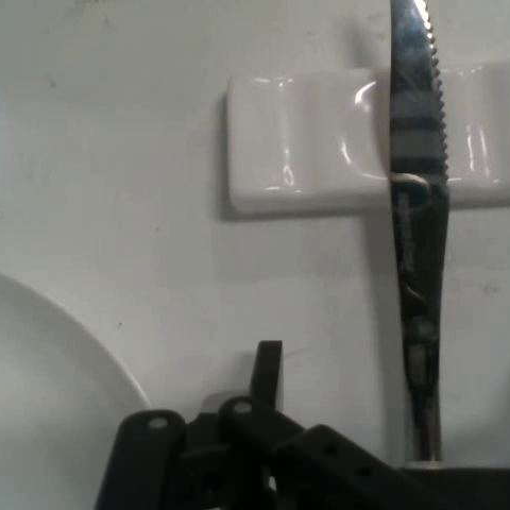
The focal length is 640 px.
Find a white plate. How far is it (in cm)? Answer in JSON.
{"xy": [46, 395], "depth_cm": 19.9}
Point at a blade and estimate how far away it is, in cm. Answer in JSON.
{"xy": [420, 196], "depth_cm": 19.8}
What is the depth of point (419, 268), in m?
0.201
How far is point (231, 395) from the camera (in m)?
0.207
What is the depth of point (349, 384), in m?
0.209
